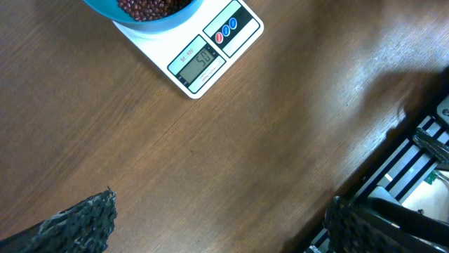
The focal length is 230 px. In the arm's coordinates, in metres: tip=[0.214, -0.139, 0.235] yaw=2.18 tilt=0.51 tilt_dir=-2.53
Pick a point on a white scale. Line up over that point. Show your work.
White scale: pixel (193, 51)
Going straight down, the gripper lands at: (224, 158)
Error right in the image ≈ -0.044 m
Error up in the image ≈ 0.153 m
Image right, in the arm's axes = (cos(yaw), sin(yaw)) = (cos(2.18), sin(2.18)) = (-0.572, 0.820)
Image up, in the arm's axes = (-sin(yaw), cos(yaw)) = (-0.820, -0.572)
Move = error right * image right + error up * image up = -0.044 * (-0.572, 0.820) + 0.153 * (-0.820, -0.572) = (-0.100, -0.124) m
Goal = tip + move = (0.214, -0.139) + (-0.100, -0.124) = (0.114, -0.263) m
Distance to move = sqrt((-0.100)^2 + (-0.124)^2) = 0.159 m
Lined up before the move (within 0.02 m)? 0.159 >= 0.02, so no
